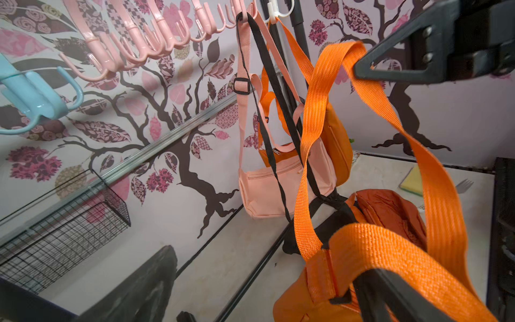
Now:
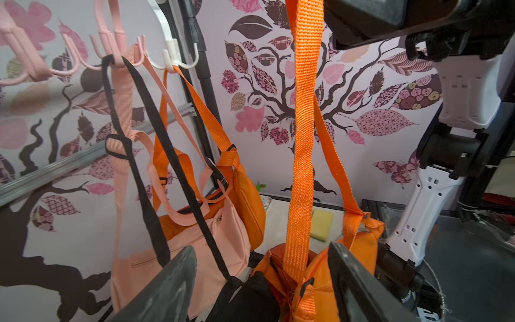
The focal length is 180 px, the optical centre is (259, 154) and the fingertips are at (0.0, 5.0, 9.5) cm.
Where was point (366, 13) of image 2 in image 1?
out of view
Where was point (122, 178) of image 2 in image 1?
[243, 109]
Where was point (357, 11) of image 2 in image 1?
out of view
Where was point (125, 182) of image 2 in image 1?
[245, 112]
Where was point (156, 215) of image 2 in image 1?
[267, 136]
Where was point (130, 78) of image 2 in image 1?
[249, 30]
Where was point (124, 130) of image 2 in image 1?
[245, 74]
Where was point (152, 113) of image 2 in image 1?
[264, 54]
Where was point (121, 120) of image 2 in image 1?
[243, 64]
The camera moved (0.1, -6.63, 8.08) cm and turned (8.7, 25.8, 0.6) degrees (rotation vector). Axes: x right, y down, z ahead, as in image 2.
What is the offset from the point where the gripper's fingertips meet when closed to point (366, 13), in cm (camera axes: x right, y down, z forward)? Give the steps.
In image 1: out of view, so can't triangulate
Depth ≈ 10.9 cm
Right of the camera ≈ 6.5 cm
Down from the camera ≈ -8.0 cm
Offset = (right, down, depth) - fingertips = (6.5, -8.0, 10.9) - (0.0, 5.0, 9.5) = (6.5, -13.0, 1.4) cm
Between the fingers? no
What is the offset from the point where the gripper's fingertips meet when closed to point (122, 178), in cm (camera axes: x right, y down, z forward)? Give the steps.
In image 1: (243, 109)
Lens distortion: small, but non-square pixels can throw off triangulation
Depth ≈ 26.8 cm
Right of the camera ≈ -20.4 cm
Down from the camera ≈ 3.3 cm
Offset = (right, down, depth) - fingertips = (-20.4, 3.3, 26.8) - (0.0, 5.0, 9.5) = (-20.4, -1.7, 17.3) cm
Between the fingers? no
